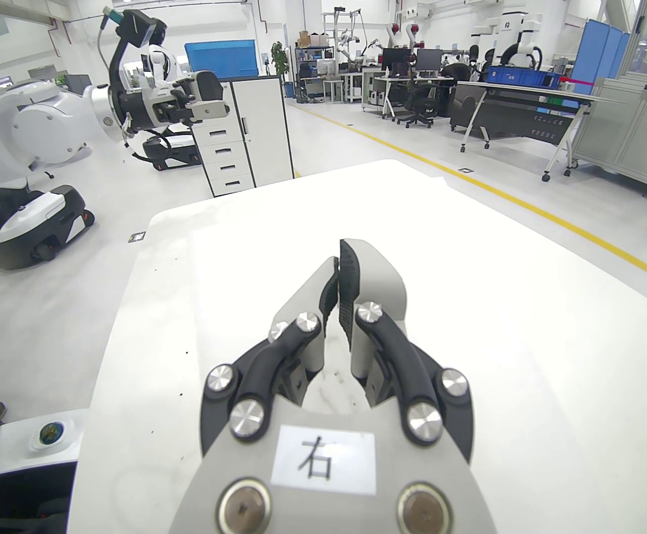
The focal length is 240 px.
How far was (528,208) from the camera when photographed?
5.993 feet

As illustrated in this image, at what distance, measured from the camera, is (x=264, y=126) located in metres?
1.992

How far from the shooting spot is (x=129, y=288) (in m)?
0.347

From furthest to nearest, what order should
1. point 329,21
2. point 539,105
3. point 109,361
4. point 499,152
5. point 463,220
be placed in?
point 329,21, point 499,152, point 539,105, point 463,220, point 109,361

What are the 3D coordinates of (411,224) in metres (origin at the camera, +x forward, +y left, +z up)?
(0.388, -0.142, 0.050)

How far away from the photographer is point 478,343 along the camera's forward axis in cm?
22.6

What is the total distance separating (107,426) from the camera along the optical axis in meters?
0.199

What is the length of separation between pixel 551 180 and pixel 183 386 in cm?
309.2

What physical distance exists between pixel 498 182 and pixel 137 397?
2.832 m

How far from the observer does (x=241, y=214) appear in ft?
1.583

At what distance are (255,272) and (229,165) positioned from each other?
2048mm

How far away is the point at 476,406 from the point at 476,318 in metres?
0.090

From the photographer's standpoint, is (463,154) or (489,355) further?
(463,154)

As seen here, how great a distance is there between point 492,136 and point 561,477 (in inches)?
172.63

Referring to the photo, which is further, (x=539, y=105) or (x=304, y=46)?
(x=304, y=46)

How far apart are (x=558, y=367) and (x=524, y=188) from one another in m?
2.555

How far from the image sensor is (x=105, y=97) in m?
0.299

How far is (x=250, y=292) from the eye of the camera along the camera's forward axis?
1.021 ft

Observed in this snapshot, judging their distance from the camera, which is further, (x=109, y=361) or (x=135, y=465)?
(x=109, y=361)

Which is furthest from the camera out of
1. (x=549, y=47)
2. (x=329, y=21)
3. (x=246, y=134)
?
(x=329, y=21)

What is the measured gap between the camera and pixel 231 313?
287mm

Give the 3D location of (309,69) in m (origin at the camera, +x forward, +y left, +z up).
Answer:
(5.022, 0.294, 3.981)

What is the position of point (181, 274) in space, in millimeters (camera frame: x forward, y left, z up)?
(357, 213, -28)
